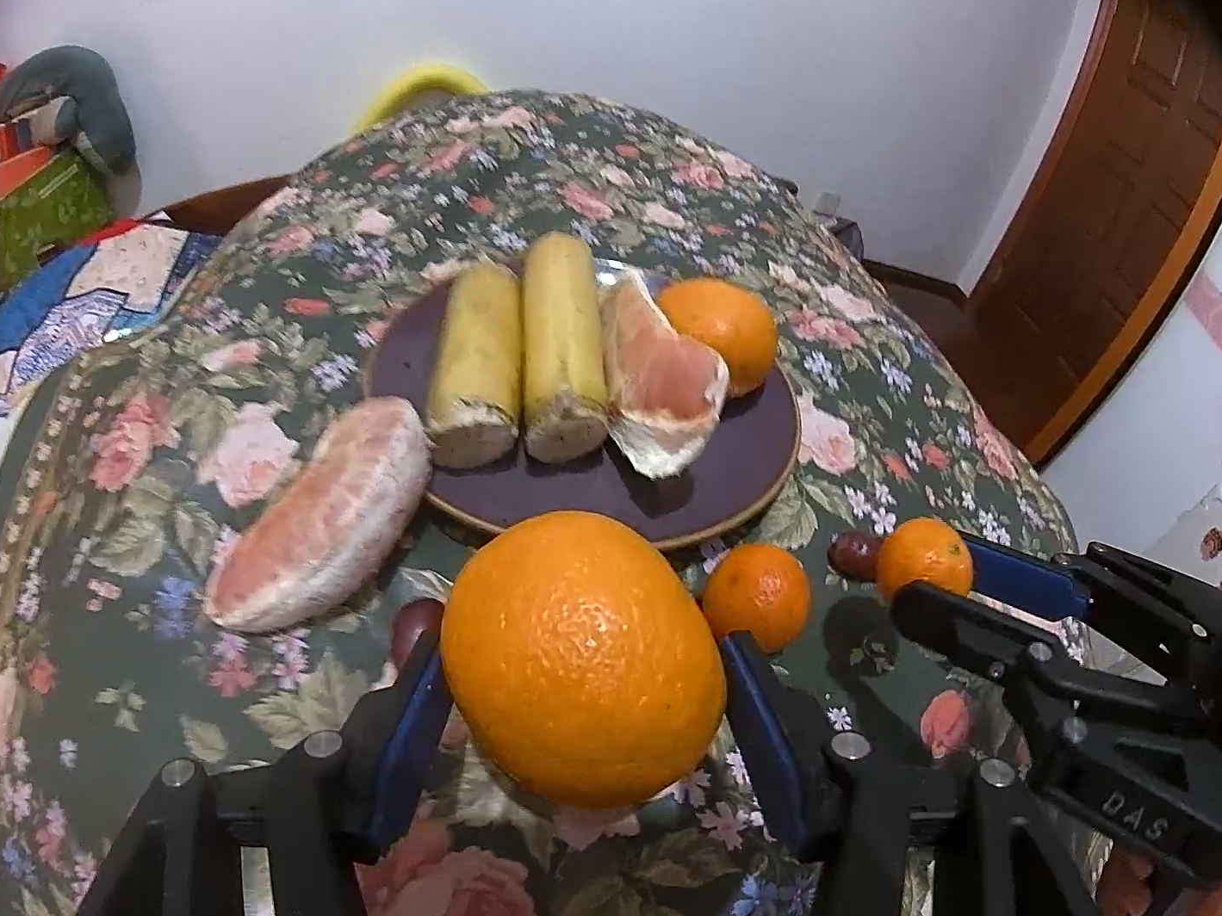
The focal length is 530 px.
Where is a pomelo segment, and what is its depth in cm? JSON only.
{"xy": [662, 382], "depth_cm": 18.9}
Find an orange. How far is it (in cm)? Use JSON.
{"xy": [718, 331], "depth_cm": 21.0}
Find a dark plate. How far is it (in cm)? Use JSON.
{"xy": [503, 503], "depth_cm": 19.0}
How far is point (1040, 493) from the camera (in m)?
0.294
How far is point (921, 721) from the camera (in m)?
0.158
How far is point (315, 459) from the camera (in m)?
0.166
